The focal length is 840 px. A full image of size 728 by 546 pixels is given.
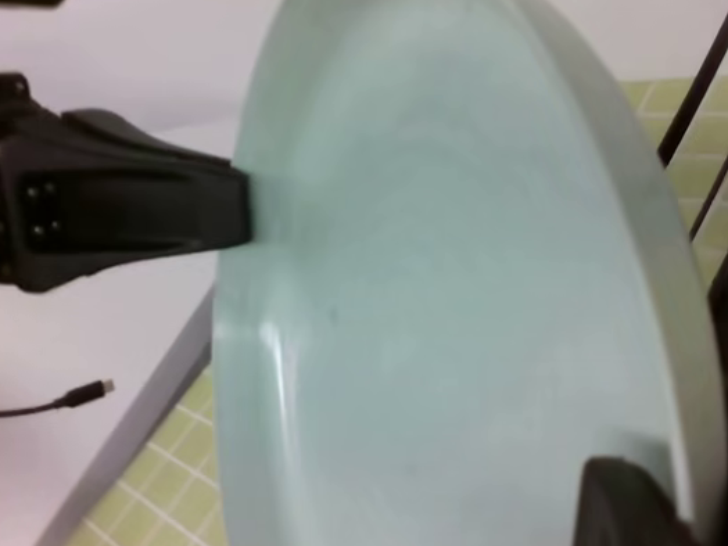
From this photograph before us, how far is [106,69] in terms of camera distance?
98.9 cm

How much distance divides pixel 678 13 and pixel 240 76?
1.484 ft

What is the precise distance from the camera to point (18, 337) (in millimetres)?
930

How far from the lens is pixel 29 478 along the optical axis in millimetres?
751

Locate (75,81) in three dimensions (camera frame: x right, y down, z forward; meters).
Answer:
(-0.356, -0.237, 1.044)

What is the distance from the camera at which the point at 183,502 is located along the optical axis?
2.027ft

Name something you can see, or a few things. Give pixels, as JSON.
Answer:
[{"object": "plate", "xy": [456, 291]}]

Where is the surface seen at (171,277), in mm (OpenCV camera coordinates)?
(-190, 5, 827)

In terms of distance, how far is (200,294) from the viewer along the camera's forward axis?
0.78m

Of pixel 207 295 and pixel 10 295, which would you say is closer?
pixel 207 295

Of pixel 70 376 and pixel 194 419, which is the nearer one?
pixel 194 419

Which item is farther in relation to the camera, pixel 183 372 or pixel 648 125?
pixel 183 372

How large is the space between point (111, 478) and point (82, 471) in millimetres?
25

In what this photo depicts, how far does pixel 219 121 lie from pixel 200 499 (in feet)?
1.60

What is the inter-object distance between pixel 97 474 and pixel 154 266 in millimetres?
231

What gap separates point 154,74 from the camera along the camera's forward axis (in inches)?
37.48

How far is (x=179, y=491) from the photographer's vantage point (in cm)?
62.9

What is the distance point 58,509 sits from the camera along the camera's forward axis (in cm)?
70.2
